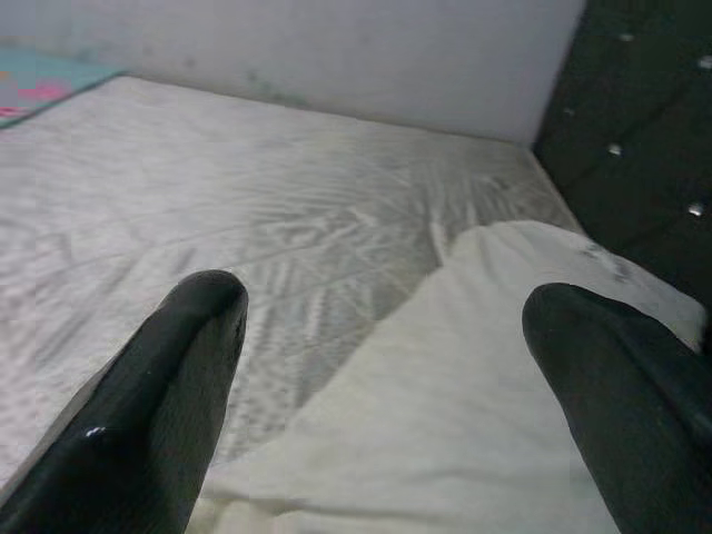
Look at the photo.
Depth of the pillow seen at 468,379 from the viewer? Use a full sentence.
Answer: The pillow seen at 468,379 sits 37.9 cm from the camera.
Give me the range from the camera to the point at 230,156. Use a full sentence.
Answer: The camera is separated from the point at 230,156 by 100.8 cm.
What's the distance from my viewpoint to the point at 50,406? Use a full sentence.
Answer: Looking through the camera, the point at 50,406 is about 46.7 cm away.
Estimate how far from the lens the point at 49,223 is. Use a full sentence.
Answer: In this image, the depth of the point at 49,223 is roughly 71.9 cm.
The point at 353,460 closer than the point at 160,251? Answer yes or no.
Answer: yes
